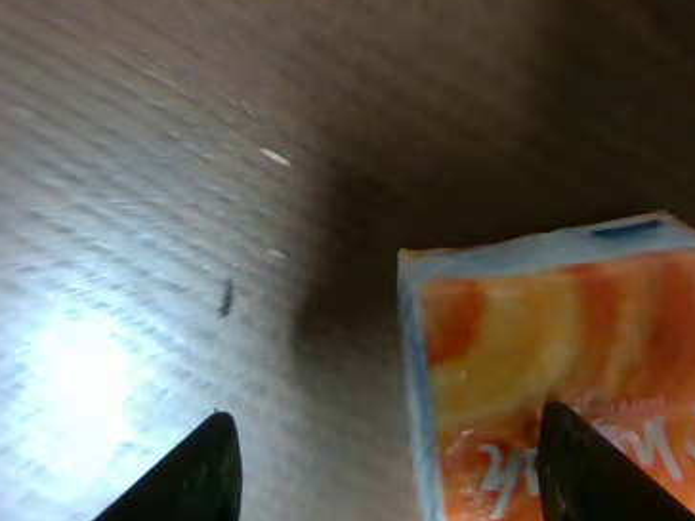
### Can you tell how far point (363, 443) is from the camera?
~5.0 inches

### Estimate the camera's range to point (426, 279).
~3.8 inches

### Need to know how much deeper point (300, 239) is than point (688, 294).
~0.9 inches

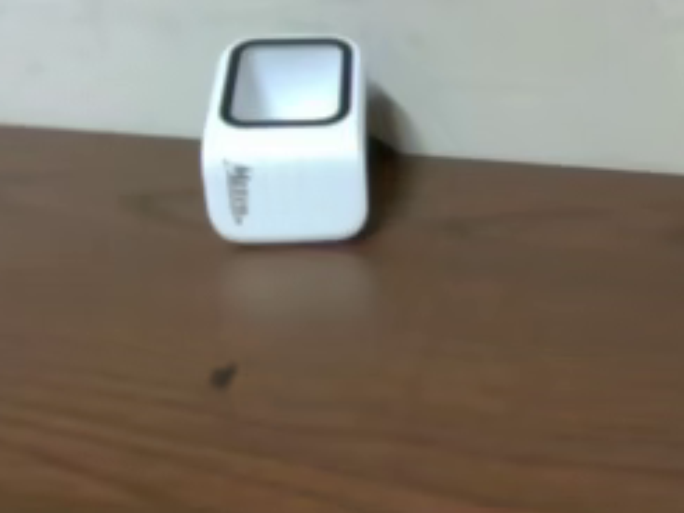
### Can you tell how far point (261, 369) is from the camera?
~17.0 inches

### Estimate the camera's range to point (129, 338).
~18.3 inches

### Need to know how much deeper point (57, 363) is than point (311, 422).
~2.3 inches

